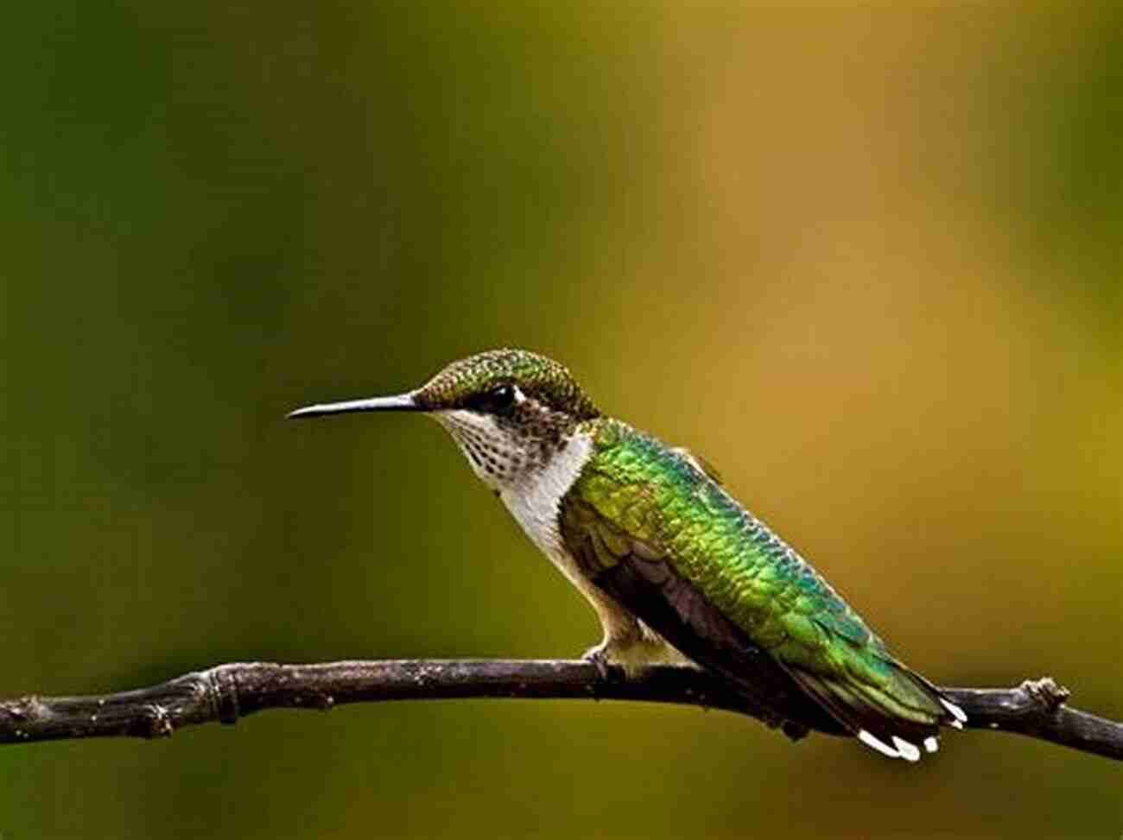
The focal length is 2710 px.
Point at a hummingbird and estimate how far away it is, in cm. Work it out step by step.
Pixel: (670, 557)
Endpoints: (434, 377), (935, 748)
Span in pixels = sqrt((935 - 434)^2 + (748 - 377)^2) = 623 px
Real span: about 6.6 cm
Depth = focal length * real span / span in pixels = 2710 * 6.6 / 623 = 28.7 cm
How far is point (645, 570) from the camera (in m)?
0.295
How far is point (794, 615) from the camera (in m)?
0.288
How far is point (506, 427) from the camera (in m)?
0.279
